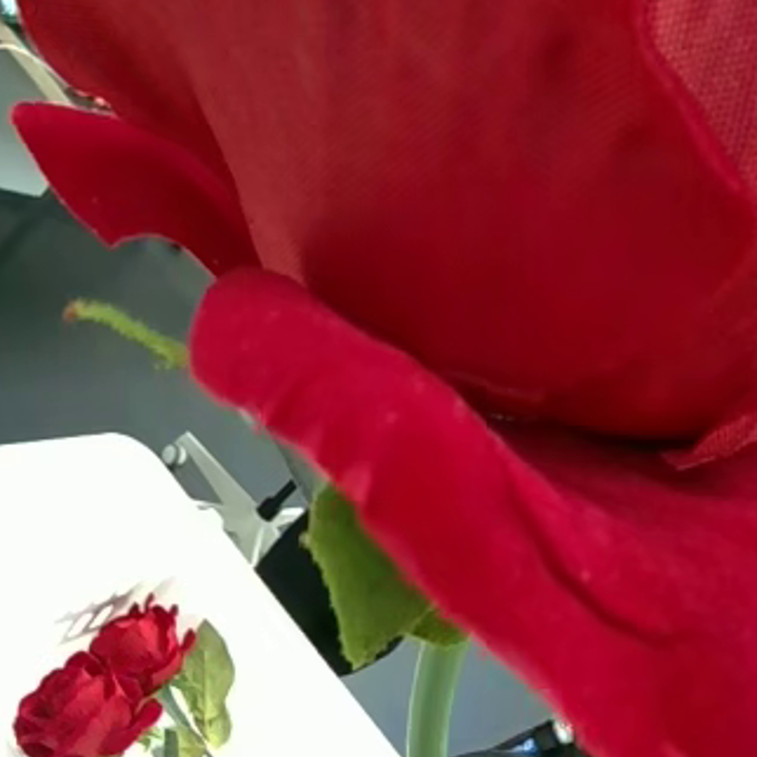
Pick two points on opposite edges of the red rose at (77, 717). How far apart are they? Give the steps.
Real size ≈ 7.1 cm
Edges: (42, 682), (115, 755)
Size in the image = √((115 − 42)² + (755 − 682)²) = 103 px
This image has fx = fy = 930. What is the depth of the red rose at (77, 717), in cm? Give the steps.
Depth = focal length × real size / size in the image = 930 × 7.1 / 103 = 64.1 cm
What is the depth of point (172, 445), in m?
2.581
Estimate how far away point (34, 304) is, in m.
2.645
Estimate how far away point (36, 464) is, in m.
0.867
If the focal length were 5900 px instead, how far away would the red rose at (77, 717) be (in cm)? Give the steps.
Depth = focal length × real size / size in the image = 5900 × 7.1 / 103 = 406.7 cm
